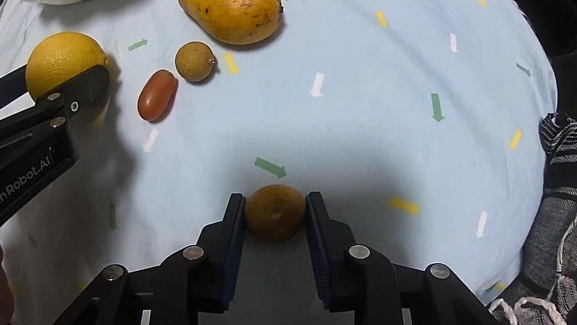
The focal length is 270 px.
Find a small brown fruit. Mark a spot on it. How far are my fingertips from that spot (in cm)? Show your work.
Where the fingertips would meet: pixel (276, 204), depth ≈ 12.9 cm
Small brown fruit: pixel (275, 212), depth ≈ 10.2 cm
Forward = object depth − fingertip depth = 10.2 − 12.9 = -2.7 cm
Right of the fingertips ≈ -0.1 cm
Down from the fingertips ≈ -0.4 cm
Total distance = √(forward² + right² + down²) = √((-2.7)² + (-0.1)² + (-0.4)²) = 2.7 cm
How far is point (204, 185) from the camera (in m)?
0.133
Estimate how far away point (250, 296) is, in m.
0.113
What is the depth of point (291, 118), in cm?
13.9
